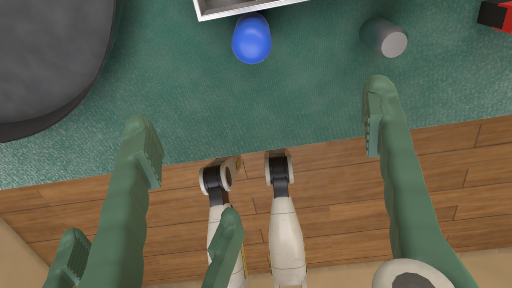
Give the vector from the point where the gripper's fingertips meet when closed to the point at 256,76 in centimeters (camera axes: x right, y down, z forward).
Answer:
(0.1, -10.2, 32.0)

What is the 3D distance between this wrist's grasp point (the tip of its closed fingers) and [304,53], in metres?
0.338

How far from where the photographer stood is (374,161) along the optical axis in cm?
152.1

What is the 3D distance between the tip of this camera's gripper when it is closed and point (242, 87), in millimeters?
343

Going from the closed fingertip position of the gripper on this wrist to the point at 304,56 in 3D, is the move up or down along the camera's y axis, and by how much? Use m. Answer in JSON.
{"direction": "up", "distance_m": 0.131}

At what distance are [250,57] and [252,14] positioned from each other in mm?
86

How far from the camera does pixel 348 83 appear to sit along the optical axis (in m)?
0.503

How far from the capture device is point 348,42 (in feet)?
1.525

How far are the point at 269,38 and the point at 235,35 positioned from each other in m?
0.045

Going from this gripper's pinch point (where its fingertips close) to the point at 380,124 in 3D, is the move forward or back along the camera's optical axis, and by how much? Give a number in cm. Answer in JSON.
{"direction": "back", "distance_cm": 4.4}

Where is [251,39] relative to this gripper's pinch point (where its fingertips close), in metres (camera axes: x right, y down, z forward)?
(-0.006, -0.119, 0.190)

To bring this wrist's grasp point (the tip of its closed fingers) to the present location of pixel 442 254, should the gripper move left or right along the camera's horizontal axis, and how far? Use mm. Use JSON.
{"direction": "right", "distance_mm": 47}

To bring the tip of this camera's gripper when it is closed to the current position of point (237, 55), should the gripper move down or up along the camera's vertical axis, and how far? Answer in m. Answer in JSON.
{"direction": "up", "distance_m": 0.104}

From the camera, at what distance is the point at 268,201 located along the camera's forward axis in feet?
5.515

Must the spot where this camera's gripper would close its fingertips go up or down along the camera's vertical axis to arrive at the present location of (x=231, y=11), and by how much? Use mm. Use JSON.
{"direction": "up", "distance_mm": 166}

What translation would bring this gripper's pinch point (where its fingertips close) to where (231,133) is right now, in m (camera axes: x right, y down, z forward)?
(-0.049, -0.005, 0.384)

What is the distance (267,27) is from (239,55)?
0.060m

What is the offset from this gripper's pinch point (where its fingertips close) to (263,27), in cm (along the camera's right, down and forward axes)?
(0.9, -13.5, 19.2)

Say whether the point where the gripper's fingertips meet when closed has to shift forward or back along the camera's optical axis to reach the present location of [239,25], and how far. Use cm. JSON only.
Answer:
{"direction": "forward", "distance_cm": 20.1}

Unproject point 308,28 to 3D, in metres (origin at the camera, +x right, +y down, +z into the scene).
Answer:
(0.084, -0.184, 0.453)
